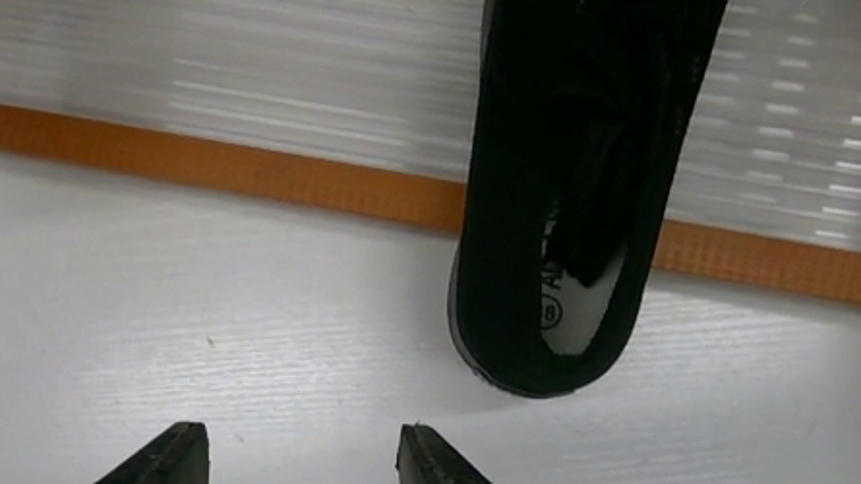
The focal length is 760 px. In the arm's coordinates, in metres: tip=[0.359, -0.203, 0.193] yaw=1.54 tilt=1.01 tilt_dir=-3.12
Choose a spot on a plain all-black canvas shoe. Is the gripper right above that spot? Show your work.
Plain all-black canvas shoe: pixel (598, 49)
Where the gripper would land: (353, 443)
Error right in the picture ≈ 0.083 m
Error up in the picture ≈ 0.121 m
Picture right, in the arm's axes = (cos(yaw), sin(yaw)) = (cos(1.54), sin(1.54)) = (0.031, 1.000)
Picture up, in the arm's axes = (-sin(yaw), cos(yaw)) = (-1.000, 0.031)
Move = error right × picture right + error up × picture up = 0.083 × (0.031, 1.000) + 0.121 × (-1.000, 0.031) = (-0.118, 0.087) m
New position = tip + move = (0.359, -0.203) + (-0.118, 0.087) = (0.241, -0.116) m
Length of the move = √((-0.118)² + 0.087²) = 0.147 m
Lined up (within 0.02 m)? 0.147 ≥ 0.02, so no
